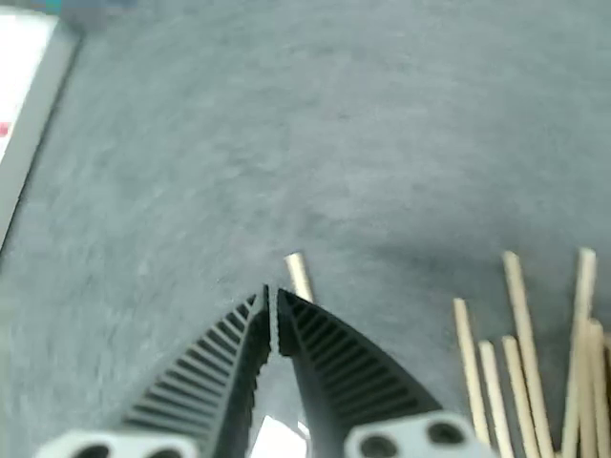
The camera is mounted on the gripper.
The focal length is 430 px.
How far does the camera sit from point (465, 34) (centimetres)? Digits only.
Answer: 24.2
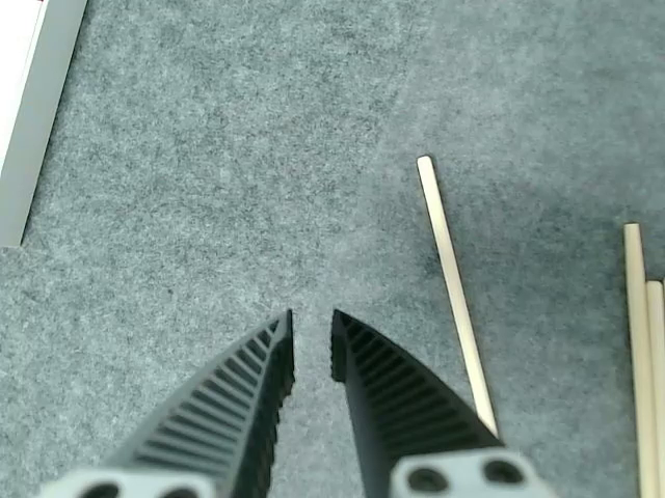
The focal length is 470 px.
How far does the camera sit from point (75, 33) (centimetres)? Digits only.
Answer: 21.9
